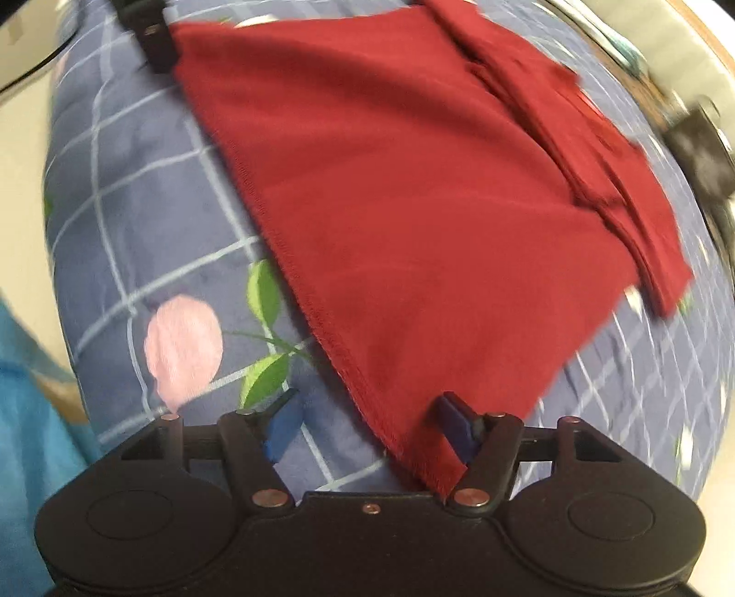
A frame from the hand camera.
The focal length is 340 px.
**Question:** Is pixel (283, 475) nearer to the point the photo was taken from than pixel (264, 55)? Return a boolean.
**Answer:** True

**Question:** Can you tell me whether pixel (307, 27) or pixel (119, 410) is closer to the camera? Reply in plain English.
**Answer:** Of pixel (307, 27) and pixel (119, 410), nearest the camera position is pixel (119, 410).

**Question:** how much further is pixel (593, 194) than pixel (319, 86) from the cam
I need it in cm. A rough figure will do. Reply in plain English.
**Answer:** Along the depth axis, pixel (593, 194) lies beyond pixel (319, 86) by 8 cm.

